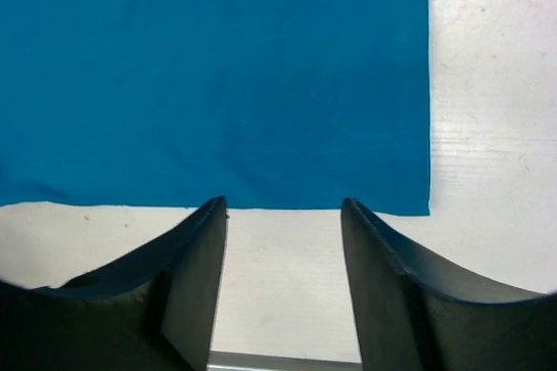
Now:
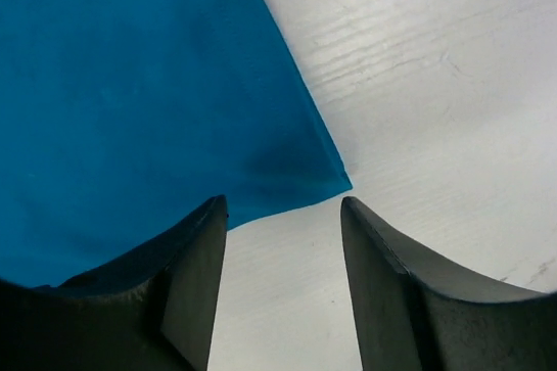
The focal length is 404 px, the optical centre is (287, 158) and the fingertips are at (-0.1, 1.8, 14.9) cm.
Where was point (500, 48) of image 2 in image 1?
out of view
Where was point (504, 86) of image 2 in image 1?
[554, 193]
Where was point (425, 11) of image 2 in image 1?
[521, 126]
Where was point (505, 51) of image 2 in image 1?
out of view
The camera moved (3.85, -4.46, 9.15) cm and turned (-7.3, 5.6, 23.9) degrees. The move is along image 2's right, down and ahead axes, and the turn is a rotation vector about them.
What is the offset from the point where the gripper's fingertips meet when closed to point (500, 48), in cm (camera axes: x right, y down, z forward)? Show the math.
Same point in image 1: out of view, so can't triangulate
Depth by eye ≈ 16.7 cm
Right of the camera = (x − centre x) × depth / focal length = (500 − 287) × 16.7 / 404 = 8.8 cm
Down from the camera = (y − centre y) × depth / focal length = (48 − 158) × 16.7 / 404 = -4.5 cm
From the fingertips = (right, down, depth) − fingertips = (8.8, -4.5, 16.7) − (-0.1, 1.8, 14.9) = (8.9, -6.3, 1.8) cm
Is that point where the fingertips would close? no
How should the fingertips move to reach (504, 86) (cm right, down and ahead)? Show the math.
Same point in image 1: (554, 193)
Lens distortion: small
Without the rotation = (554, 193) rotated by (7.3, -5.6, -23.9) degrees = (486, 44)
Parallax in y = 44 − 86 = -42 px
Pixels from centre = 44 − 158 = -114 px
Depth = (focal length × move down − pixels from centre × move ahead) / parallax = (404 × (-4.46) − (-114) × 9.15) / (-42) = (-1801.84 − (-1043.1)) / (-42) = -758.74 / (-42) = 18.1 cm
Right of the camera ≈ 9.9 cm
Down from the camera ≈ -3.3 cm
From the fingertips = (right, down, depth) − fingertips = (9.9, -3.3, 18.1) − (-0.1, 1.8, 14.9) = (10.0, -5.1, 3.2) cm
Is that point where the fingertips would close? no
